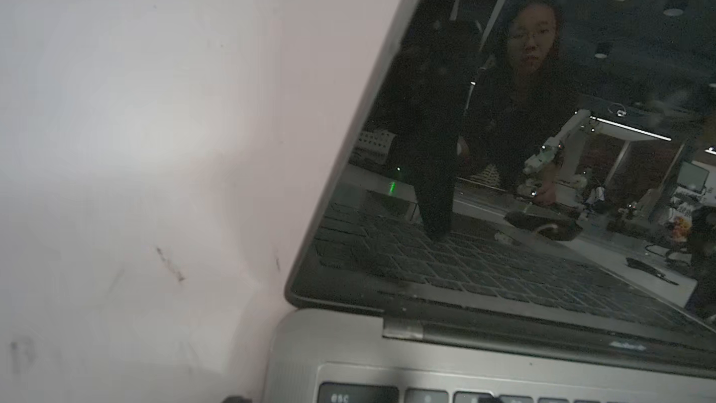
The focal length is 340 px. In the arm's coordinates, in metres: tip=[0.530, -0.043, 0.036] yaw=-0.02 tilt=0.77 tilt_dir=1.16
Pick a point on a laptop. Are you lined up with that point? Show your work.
Laptop: at (376, 374)
Going straight down, the gripper lands at: (322, 386)
Offset right in the image ≈ 0.018 m
Offset up in the image ≈ 0.001 m
Image right, in the arm's axes = (cos(yaw), sin(yaw)) = (cos(-0.02), sin(-0.02)) = (1.000, -0.020)
Image up, in the arm's axes = (-sin(yaw), cos(yaw)) = (0.020, 1.000)
Move = offset right · image right + offset up · image up = 0.018 · (1.000, -0.020) + 0.001 · (0.020, 1.000) = (0.018, 0.001) m
New position = tip + move = (0.530, -0.043) + (0.018, 0.001) = (0.548, -0.042) m
Length of the move = √(0.018² + 0.001²) = 0.018 m
Lined up (within 0.02 m)? 0.018 < 0.02, so yes
